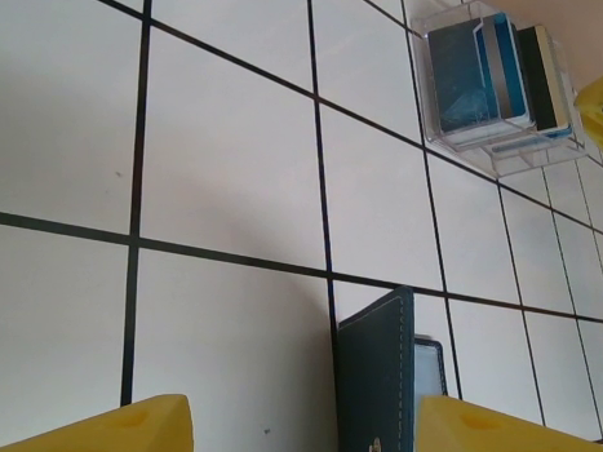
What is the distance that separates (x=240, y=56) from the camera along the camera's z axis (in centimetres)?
25.1

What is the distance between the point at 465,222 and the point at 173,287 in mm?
232

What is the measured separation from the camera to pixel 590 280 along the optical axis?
1.606 feet

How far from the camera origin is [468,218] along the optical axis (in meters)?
0.359

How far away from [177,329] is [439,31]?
0.303 metres

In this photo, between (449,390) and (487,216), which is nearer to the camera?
(449,390)

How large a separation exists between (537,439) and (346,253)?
0.191 m

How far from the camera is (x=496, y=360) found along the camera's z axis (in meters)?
0.330

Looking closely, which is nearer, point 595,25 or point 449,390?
point 449,390

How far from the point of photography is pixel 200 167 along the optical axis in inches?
8.45

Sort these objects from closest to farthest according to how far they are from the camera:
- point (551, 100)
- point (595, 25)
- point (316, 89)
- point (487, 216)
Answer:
point (316, 89)
point (551, 100)
point (487, 216)
point (595, 25)

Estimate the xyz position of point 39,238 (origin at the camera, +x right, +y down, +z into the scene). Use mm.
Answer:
(-85, 4, 163)

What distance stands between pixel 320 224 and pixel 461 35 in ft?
0.671

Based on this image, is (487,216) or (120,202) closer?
(120,202)

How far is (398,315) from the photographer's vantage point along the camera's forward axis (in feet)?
0.558

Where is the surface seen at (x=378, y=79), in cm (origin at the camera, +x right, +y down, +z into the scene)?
(5.0, -9.5, 33.1)

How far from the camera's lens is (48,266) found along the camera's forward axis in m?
0.162

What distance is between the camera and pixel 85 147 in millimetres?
183

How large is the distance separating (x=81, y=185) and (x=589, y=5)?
57.8 cm

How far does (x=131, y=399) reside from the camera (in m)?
0.168

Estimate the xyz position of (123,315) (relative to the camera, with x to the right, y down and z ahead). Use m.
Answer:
(-0.061, 0.031, 0.174)

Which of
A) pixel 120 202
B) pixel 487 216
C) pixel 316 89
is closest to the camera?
pixel 120 202

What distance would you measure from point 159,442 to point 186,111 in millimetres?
167
